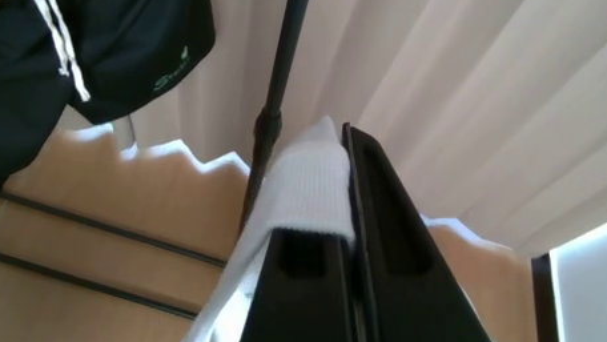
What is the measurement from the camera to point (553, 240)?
1401mm

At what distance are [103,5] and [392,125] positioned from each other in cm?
81.3

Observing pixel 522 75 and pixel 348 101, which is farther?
pixel 348 101

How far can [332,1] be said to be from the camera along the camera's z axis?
89.9 centimetres

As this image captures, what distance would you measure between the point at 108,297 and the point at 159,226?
0.235 meters

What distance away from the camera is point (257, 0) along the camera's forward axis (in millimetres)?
930

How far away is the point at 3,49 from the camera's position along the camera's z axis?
490 mm

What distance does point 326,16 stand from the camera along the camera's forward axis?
93.0 centimetres

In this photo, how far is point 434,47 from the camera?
3.037 feet

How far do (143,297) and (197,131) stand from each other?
1.608 feet

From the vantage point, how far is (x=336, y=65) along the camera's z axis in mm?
1062

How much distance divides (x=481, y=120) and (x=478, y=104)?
0.058m

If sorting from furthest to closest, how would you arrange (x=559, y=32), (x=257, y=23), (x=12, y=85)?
(x=257, y=23), (x=559, y=32), (x=12, y=85)

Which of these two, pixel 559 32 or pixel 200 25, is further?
pixel 559 32

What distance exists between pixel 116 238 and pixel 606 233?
140.9 centimetres

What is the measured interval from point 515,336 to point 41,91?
1.456m

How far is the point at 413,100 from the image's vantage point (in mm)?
1083

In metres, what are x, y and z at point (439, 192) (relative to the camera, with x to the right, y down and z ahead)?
(0.428, 0.067, 1.376)

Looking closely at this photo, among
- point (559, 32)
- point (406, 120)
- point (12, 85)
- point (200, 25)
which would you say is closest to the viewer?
point (12, 85)

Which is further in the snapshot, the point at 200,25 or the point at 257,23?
the point at 257,23

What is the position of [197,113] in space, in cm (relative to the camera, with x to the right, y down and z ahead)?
(-29.8, -16.0, 121.6)

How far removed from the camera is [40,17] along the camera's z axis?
0.485 metres

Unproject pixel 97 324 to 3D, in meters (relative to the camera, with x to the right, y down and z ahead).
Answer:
(-0.538, 0.399, 1.139)
